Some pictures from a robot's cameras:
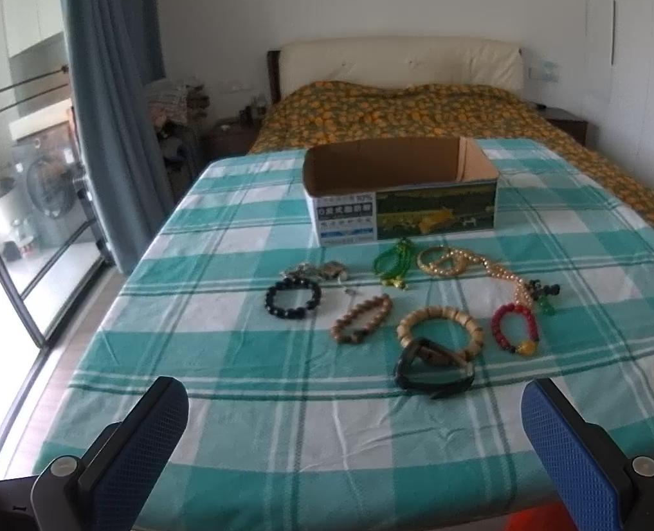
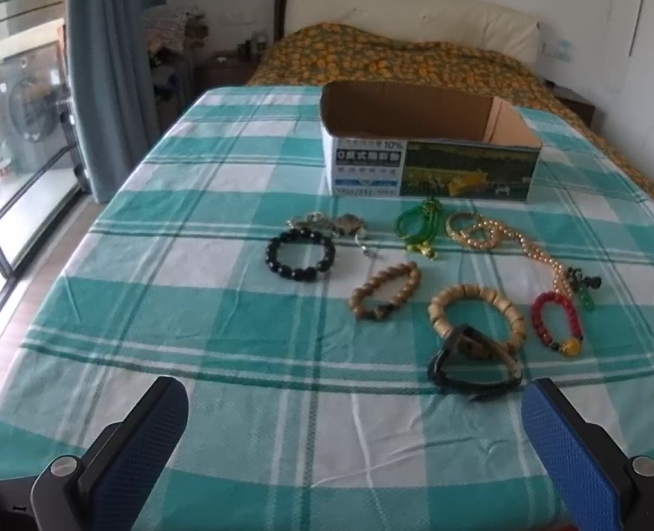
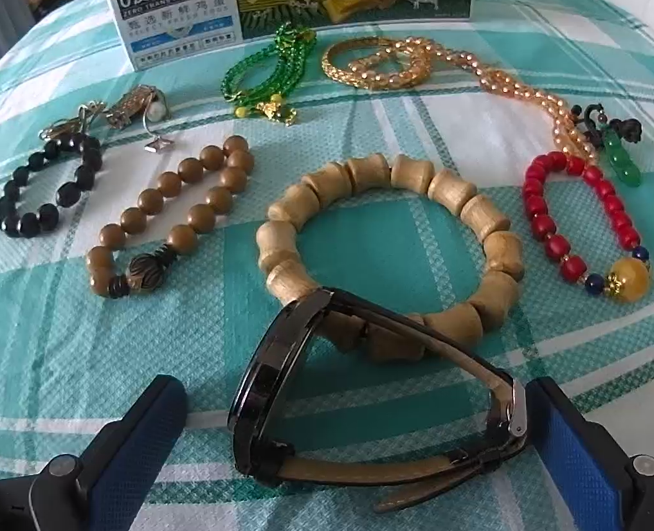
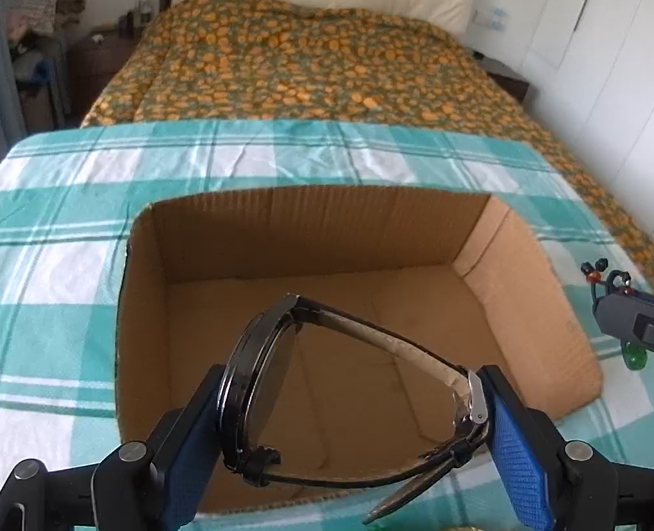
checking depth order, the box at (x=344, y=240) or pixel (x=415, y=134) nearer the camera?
the box at (x=344, y=240)

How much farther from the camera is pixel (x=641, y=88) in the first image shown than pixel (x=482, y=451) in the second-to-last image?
1685 millimeters

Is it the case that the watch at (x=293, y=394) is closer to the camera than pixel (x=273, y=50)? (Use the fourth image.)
yes

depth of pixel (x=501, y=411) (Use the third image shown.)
around 93 millimeters

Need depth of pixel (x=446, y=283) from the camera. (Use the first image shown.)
around 482 millimeters

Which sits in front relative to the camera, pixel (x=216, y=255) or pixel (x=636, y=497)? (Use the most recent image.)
pixel (x=636, y=497)

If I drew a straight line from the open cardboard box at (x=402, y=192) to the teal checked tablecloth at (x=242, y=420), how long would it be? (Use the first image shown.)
around 361 millimeters

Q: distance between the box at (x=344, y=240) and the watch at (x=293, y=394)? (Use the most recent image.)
around 132 millimeters

